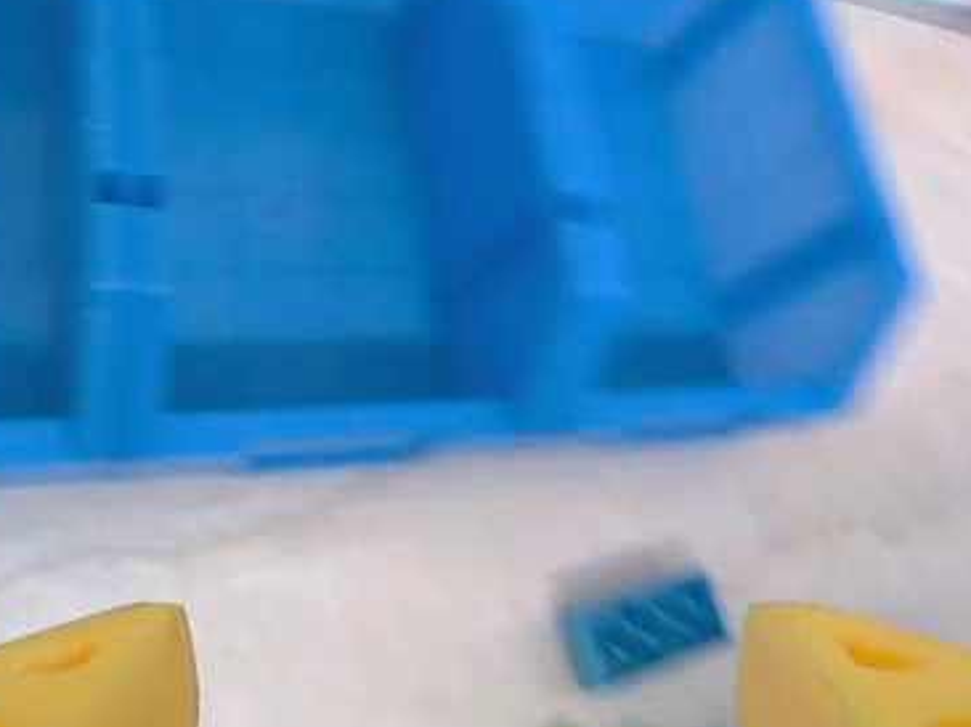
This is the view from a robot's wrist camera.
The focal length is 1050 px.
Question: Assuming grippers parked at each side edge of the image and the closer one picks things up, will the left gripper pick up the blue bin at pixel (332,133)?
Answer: Yes

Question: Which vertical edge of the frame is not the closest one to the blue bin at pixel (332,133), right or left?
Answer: Right

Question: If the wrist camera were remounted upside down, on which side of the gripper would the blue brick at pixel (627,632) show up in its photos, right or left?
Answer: Left

